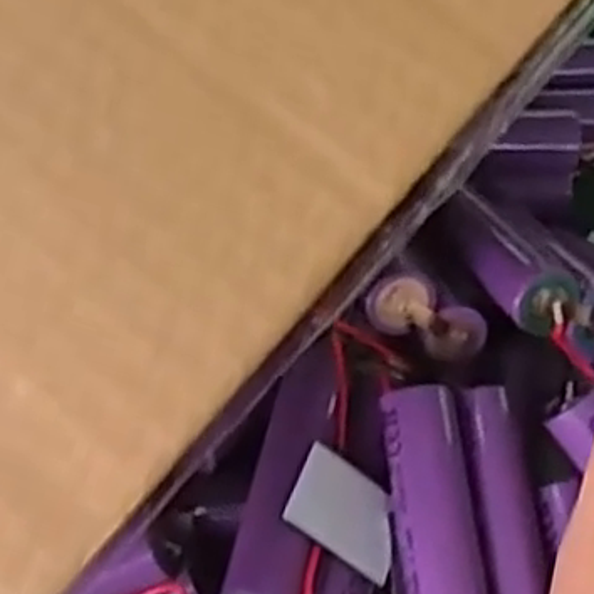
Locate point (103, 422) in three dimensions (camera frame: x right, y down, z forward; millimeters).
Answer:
(-30, 19, 169)

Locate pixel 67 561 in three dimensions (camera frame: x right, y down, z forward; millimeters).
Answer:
(-34, 39, 164)

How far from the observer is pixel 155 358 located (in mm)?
171

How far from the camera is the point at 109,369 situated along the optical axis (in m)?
0.171

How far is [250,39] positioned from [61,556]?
91 mm

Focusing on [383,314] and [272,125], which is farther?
[383,314]

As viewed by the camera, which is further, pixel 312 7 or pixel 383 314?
pixel 383 314

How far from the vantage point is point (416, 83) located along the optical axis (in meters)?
0.189

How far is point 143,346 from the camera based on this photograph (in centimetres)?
17.2

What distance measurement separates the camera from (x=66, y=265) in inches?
6.83

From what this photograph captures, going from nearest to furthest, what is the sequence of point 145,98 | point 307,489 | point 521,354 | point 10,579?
point 10,579
point 145,98
point 307,489
point 521,354

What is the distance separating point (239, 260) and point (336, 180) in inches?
0.88

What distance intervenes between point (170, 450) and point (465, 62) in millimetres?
85

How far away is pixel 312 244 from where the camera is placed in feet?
0.586

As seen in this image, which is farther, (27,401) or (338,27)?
(338,27)

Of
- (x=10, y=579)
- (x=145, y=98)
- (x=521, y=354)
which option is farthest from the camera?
(x=521, y=354)

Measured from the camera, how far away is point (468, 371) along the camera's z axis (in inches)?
11.60

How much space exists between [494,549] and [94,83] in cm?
14.7

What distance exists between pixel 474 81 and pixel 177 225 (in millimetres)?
60

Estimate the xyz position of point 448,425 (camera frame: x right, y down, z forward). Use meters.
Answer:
(0.037, 0.031, 0.265)

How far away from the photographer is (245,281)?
176mm

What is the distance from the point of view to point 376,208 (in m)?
0.182

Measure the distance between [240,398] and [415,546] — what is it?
0.096 metres
